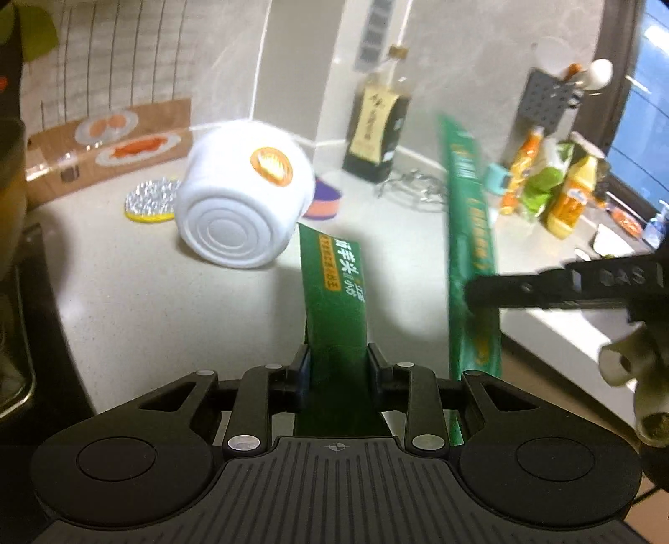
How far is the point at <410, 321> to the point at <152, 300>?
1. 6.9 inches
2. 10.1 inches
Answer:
2
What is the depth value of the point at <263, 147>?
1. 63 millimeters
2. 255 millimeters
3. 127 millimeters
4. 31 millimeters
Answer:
2
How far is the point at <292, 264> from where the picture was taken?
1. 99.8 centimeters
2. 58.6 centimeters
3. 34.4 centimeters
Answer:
3
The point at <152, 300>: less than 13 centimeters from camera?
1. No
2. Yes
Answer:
1
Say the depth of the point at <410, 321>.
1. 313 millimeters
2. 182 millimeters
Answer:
1
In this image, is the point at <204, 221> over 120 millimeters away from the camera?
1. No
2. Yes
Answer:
2
